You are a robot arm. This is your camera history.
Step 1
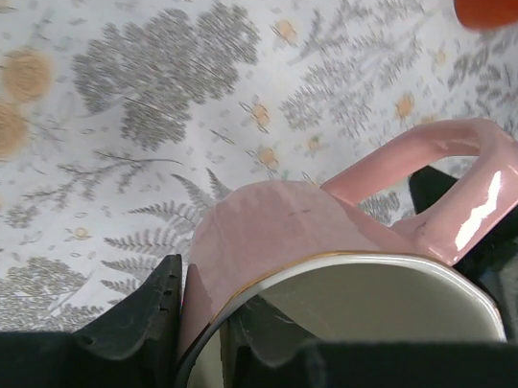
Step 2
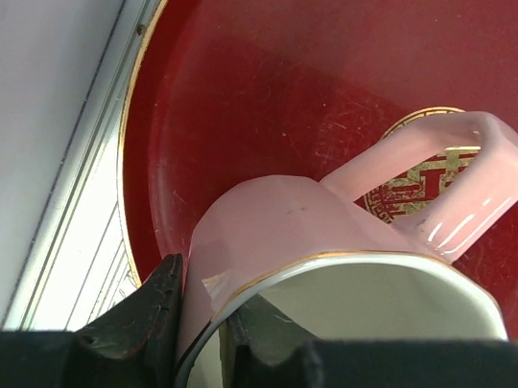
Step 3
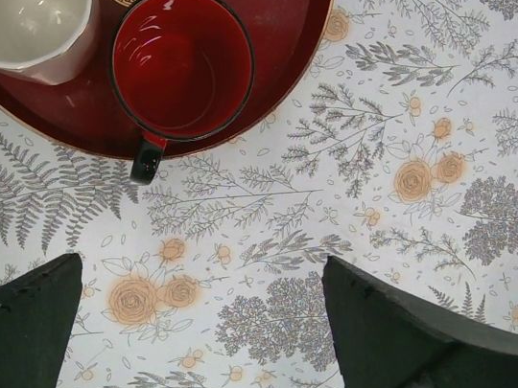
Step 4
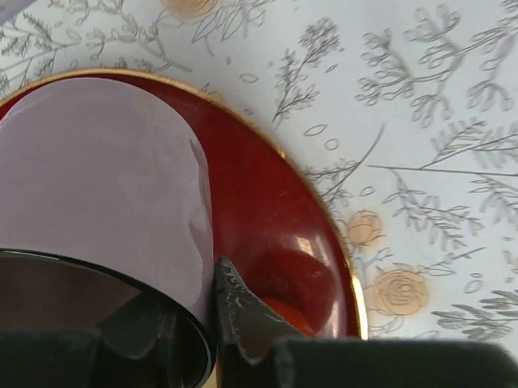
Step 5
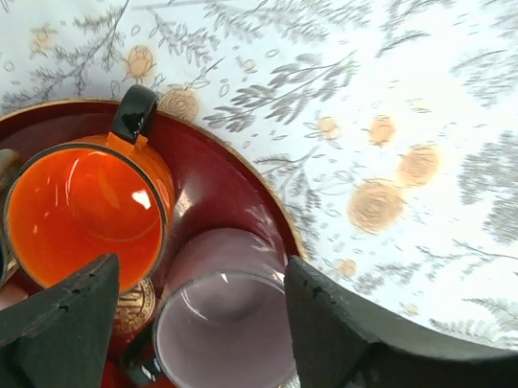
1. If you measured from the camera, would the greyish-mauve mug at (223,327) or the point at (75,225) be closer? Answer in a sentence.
Between the point at (75,225) and the greyish-mauve mug at (223,327), the nearer to the camera turns out to be the point at (75,225).
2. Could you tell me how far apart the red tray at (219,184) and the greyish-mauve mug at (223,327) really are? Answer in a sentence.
The 3D distance between the red tray at (219,184) and the greyish-mauve mug at (223,327) comes to 10.9 centimeters.
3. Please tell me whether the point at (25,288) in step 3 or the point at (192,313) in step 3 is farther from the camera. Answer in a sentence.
Depth comparison of the point at (25,288) in step 3 and the point at (192,313) in step 3: the farther is the point at (192,313) in step 3.
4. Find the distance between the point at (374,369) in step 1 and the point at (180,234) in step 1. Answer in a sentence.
A string stretched from the point at (374,369) in step 1 to the point at (180,234) in step 1 would measure 30.6 centimeters.
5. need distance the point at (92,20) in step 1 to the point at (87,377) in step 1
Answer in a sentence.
Going straight from the point at (92,20) in step 1 to the point at (87,377) in step 1 covers 26.5 centimeters.
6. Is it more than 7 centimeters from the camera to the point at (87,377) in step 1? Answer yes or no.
no
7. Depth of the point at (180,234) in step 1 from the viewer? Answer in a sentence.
The z-distance from the camera to the point at (180,234) in step 1 is 33.0 centimeters.
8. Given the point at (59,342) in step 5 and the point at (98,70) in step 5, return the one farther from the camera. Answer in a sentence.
For the point at (59,342) in step 5 versus the point at (98,70) in step 5, the deeper object is the point at (98,70) in step 5.
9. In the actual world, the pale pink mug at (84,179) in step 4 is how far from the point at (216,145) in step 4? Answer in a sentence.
Measured point to point, the pale pink mug at (84,179) in step 4 and the point at (216,145) in step 4 are 13.2 centimeters apart.
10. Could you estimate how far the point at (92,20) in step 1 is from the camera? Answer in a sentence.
Measured from the camera, the point at (92,20) in step 1 is 25.3 centimeters away.
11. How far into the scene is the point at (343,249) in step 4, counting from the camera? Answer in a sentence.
The camera is separated from the point at (343,249) in step 4 by 22.1 centimeters.
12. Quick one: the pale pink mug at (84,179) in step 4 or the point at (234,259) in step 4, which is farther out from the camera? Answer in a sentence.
Of the point at (234,259) in step 4 and the pale pink mug at (84,179) in step 4, the one farther from the camera is the point at (234,259) in step 4.
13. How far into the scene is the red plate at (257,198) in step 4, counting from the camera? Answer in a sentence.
Along the camera's viewing axis, the red plate at (257,198) in step 4 is 23.2 centimeters out.
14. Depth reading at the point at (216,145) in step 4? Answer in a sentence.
By my estimate, the point at (216,145) in step 4 is 22.4 centimeters from the camera.
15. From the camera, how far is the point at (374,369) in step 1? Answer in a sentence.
Measured from the camera, the point at (374,369) in step 1 is 3.3 centimeters away.
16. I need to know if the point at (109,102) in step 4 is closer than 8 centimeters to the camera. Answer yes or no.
no
